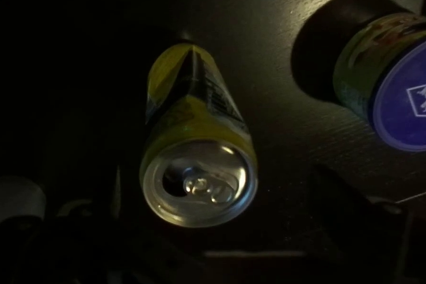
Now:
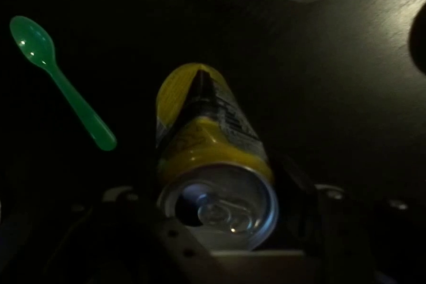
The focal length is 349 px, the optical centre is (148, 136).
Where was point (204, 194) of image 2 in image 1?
moved
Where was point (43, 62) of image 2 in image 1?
out of view
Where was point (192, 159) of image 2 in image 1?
moved
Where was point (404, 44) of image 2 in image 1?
[289, 47]
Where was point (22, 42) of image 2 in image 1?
out of view
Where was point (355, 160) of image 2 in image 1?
hidden
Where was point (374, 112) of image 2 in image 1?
[241, 112]
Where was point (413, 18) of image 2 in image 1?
[306, 20]
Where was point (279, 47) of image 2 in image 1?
[159, 8]
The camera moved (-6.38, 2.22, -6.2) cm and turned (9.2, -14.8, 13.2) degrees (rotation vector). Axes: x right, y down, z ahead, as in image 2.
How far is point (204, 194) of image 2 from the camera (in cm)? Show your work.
Match in image 1: it moved, so can't triangulate
Depth ≈ 15.0 cm
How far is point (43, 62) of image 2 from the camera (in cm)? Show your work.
Match in image 1: out of view, so can't triangulate
Depth ≈ 35.0 cm
